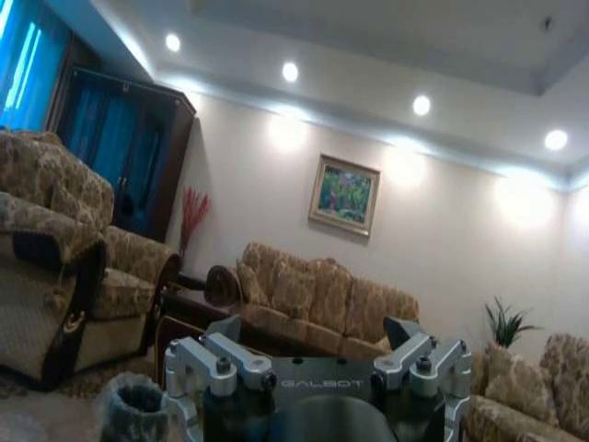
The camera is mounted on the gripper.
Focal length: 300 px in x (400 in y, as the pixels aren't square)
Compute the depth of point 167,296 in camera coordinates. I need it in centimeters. Looks like 166.2 cm.
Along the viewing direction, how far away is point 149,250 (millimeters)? It's about 2386 mm away.
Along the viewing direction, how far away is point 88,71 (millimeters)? The camera is 3798 mm from point 88,71.
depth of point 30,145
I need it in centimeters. 184.9 cm, roughly.
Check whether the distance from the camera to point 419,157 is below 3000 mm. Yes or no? No
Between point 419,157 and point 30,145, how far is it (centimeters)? Around 373.3 cm, point to point.
